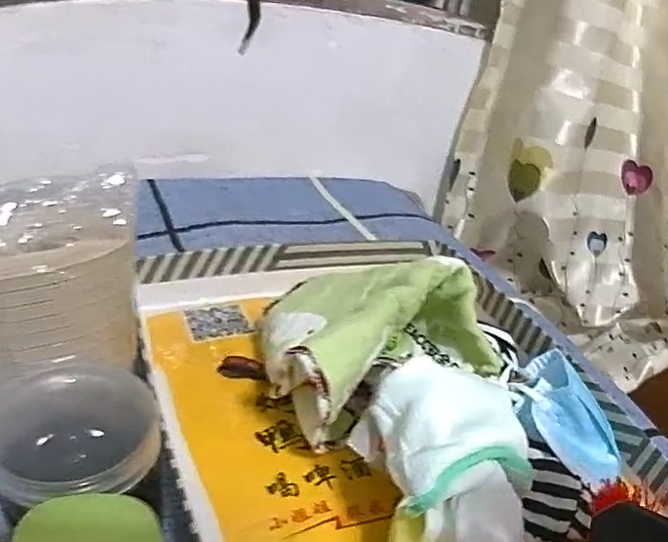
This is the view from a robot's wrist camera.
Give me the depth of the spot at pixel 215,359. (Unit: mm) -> 332 mm
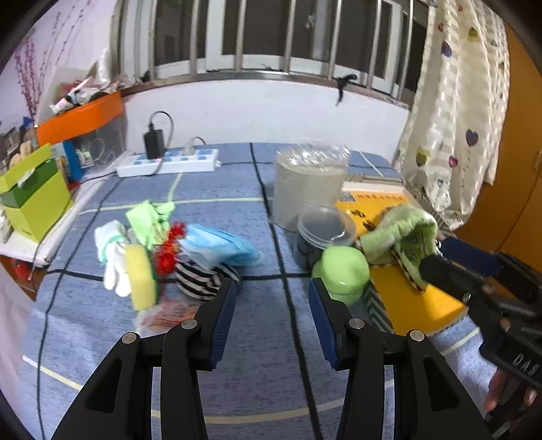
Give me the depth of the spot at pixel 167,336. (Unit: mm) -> 67 mm
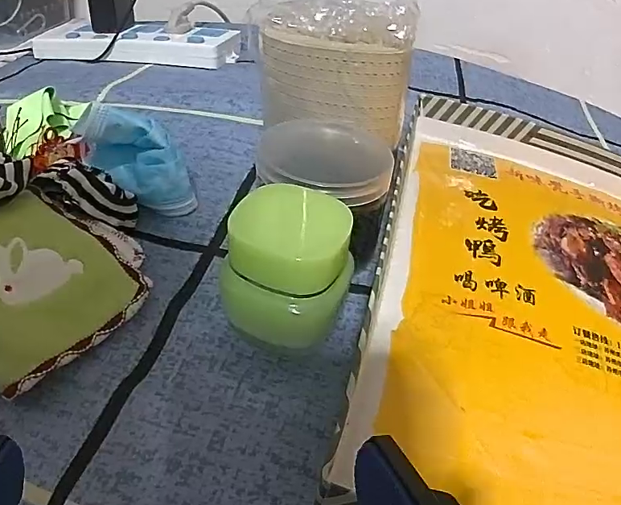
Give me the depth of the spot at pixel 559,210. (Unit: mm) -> 331 mm
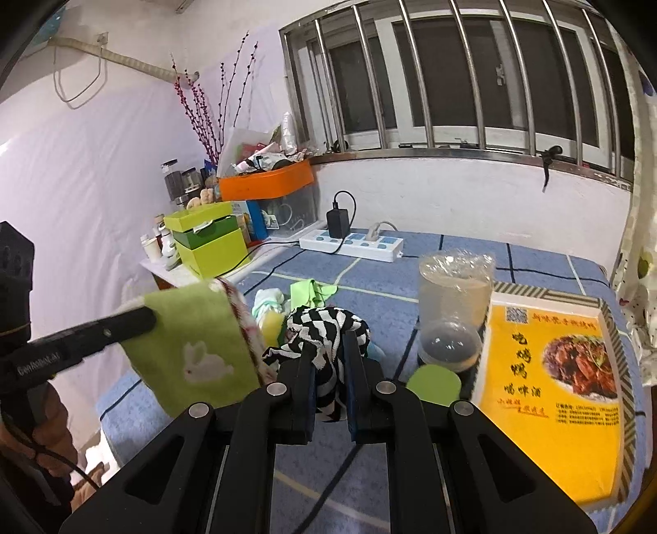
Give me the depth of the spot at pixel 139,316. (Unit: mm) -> 137 mm
